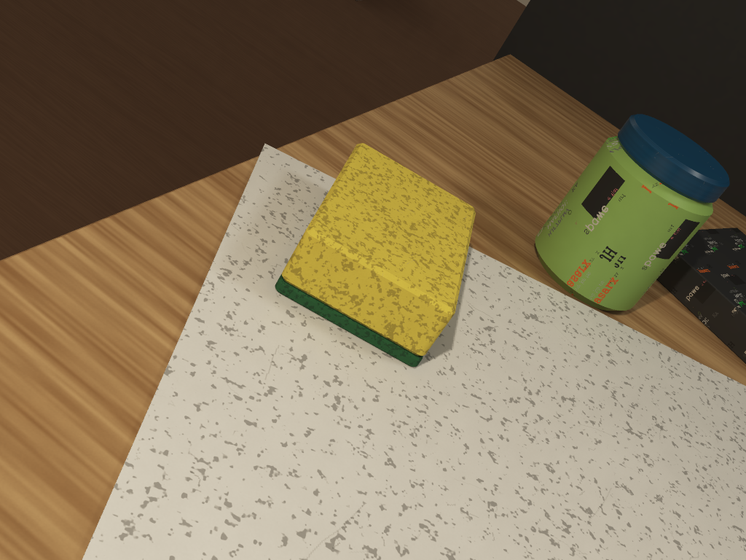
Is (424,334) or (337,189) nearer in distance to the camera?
(424,334)

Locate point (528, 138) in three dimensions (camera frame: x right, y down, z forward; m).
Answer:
(0.125, -0.113, 0.708)

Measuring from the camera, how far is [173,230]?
37.7cm

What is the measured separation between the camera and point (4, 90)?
1.692 m

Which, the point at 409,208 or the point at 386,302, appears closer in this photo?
the point at 386,302

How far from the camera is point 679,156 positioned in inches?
18.89

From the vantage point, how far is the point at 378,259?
0.366 meters

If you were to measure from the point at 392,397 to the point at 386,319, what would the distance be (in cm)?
3.4

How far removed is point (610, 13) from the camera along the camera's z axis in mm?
838

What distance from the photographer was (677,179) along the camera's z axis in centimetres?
47.4

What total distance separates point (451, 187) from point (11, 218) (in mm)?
1068

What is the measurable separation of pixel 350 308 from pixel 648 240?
0.205m

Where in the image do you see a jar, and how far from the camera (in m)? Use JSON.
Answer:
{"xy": [629, 214], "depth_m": 0.486}

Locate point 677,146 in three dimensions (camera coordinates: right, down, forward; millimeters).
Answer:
(170, -74, 494)

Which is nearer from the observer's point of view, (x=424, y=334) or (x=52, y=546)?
(x=52, y=546)

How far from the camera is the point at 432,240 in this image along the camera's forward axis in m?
0.403

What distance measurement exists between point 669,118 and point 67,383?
706 mm

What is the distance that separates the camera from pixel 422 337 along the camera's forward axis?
0.372m
